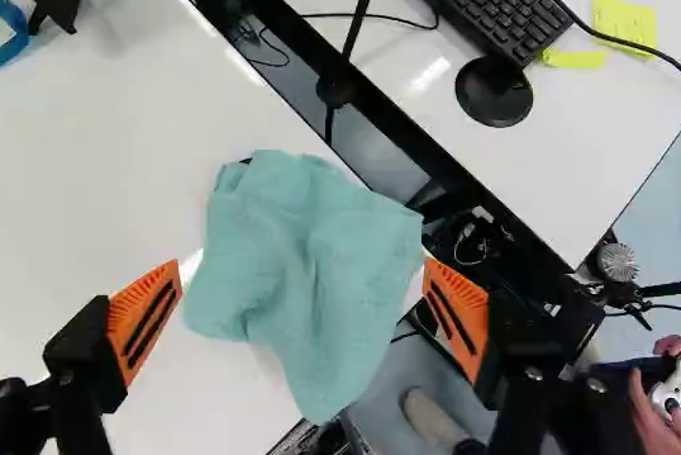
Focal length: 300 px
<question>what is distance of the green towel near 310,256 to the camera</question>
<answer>It's roughly 27.5 cm from the lens.</answer>
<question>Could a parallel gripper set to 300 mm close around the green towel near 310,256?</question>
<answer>yes</answer>
